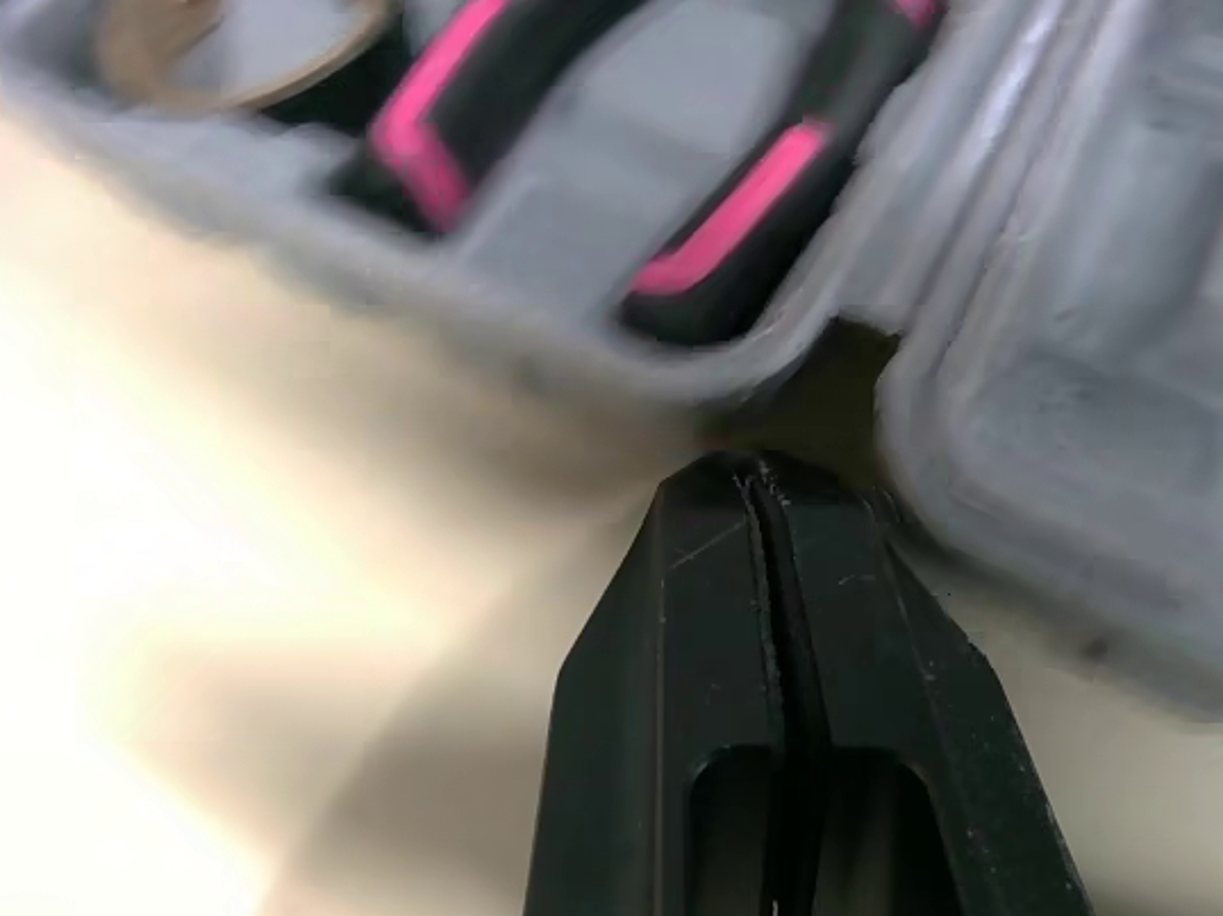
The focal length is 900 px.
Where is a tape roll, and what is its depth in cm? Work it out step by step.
Pixel: (164, 5)
Edges: (105, 2), (406, 32)
Apparent size = √((406 − 105)² + (32 − 2)²) = 302 px
Actual size ≈ 4.3 cm
Depth = focal length × actual size ÷ apparent size = 900 × 4.3 ÷ 302 = 12.8 cm
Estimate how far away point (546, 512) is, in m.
0.098
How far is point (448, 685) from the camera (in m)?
0.092
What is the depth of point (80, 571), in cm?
9.9
